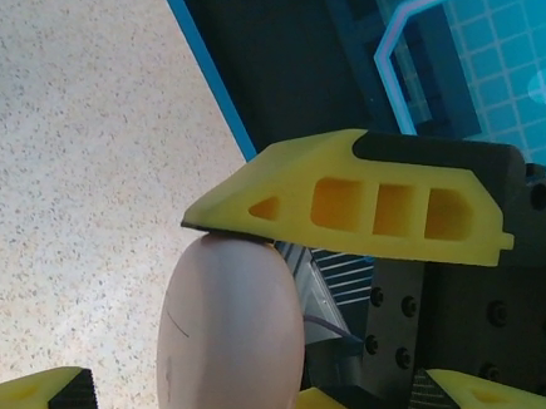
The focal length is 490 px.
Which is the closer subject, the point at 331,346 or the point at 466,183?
the point at 466,183

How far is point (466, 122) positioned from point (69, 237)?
20.32 inches

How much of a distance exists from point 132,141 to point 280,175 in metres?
0.394

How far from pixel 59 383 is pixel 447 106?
64.4 centimetres

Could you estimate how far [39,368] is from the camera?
0.307 meters

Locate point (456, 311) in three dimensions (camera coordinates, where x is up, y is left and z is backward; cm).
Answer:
(-3.0, -5.1, -13.9)

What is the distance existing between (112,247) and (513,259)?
347 mm

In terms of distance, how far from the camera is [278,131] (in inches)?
28.32

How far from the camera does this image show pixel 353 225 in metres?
0.101

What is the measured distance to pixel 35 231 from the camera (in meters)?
0.335

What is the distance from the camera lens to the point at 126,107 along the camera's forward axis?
47.1cm

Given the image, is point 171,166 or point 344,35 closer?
point 171,166

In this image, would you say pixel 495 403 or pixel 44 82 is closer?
pixel 495 403

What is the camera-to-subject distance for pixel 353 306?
2.702 ft

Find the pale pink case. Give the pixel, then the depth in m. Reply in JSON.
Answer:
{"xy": [227, 351], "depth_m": 0.084}

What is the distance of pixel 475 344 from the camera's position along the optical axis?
13.1 cm

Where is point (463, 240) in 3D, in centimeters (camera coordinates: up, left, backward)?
(-0.7, -3.9, -10.3)

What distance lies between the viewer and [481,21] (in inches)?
23.46
